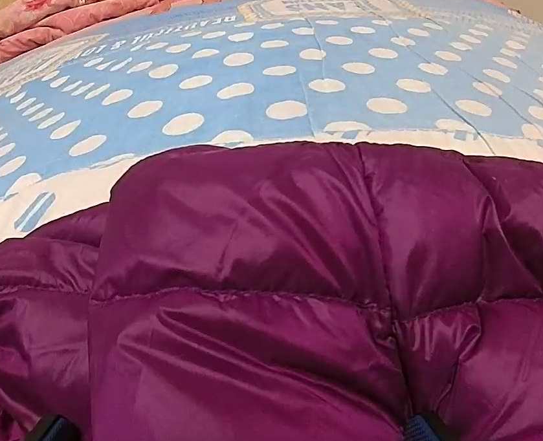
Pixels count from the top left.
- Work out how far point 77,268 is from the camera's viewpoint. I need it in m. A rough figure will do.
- About 0.11 m from the camera.
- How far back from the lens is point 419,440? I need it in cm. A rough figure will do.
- About 8 cm.
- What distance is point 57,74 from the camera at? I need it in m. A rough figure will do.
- It's about 0.52 m away.
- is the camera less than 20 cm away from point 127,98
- No
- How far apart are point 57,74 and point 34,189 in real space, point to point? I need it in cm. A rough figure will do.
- About 38 cm, straight-line.
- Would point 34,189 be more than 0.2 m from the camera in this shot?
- Yes
